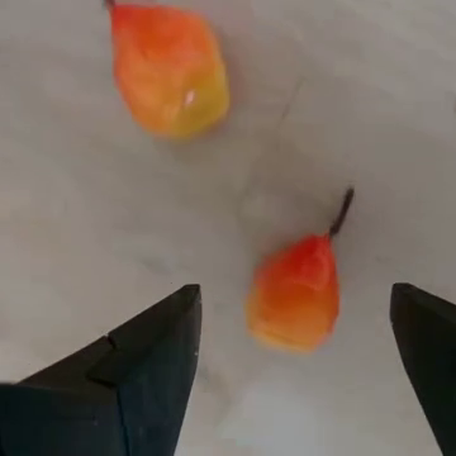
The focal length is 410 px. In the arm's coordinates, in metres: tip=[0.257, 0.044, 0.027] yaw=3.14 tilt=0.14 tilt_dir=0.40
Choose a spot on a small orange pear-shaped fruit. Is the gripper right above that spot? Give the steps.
Small orange pear-shaped fruit: pixel (295, 290)
Going straight down, the gripper lands at: (296, 272)
Gap right in the image: about 0.000 m
Gap up in the image: about -0.004 m
Image right, in the arm's axes = (cos(yaw), sin(yaw)) = (cos(3.14), sin(3.14)) = (-1.000, 0.002)
Image up, in the arm's axes = (-sin(yaw), cos(yaw)) = (-0.002, -1.000)
Move = gap right * image right + gap up * image up = 0.000 * (-1.000, 0.002) + (-0.004) * (-0.002, -1.000) = (0.000, 0.004) m
New position = tip + move = (0.257, 0.044) + (0.000, 0.004) = (0.257, 0.048) m
Distance to move = sqrt(0.000^2 + 0.004^2) = 0.004 m
Lined up (within 0.02 m)? 0.004 < 0.02, so yes
